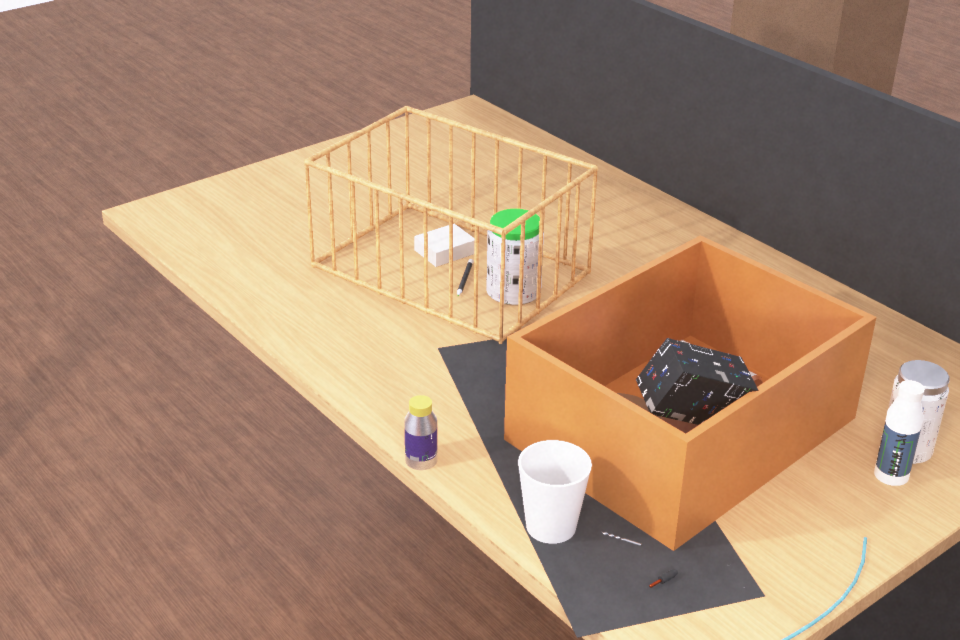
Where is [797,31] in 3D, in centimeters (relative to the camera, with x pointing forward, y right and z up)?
(362.7, 87.1, 79.2)

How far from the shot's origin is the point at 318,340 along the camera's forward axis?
201.2 cm

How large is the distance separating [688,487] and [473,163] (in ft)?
2.73

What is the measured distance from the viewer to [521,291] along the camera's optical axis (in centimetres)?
200.8

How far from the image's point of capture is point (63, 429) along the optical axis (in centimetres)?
318.4

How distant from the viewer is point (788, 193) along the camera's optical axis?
2198 mm

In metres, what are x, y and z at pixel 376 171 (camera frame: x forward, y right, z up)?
(2.491, -0.195, 0.280)

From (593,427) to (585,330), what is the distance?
20.3cm

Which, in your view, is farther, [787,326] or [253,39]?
[253,39]

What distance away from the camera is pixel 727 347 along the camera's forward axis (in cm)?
198.2

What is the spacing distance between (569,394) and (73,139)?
3.31 metres

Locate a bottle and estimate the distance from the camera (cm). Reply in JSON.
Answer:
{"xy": [900, 435], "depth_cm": 170.1}

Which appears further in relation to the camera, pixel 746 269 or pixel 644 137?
pixel 644 137

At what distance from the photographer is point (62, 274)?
3783 mm

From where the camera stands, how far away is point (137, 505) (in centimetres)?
295.8

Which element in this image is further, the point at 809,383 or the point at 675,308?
the point at 675,308

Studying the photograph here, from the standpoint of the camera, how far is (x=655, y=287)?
1.90 meters

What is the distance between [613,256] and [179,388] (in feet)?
4.91
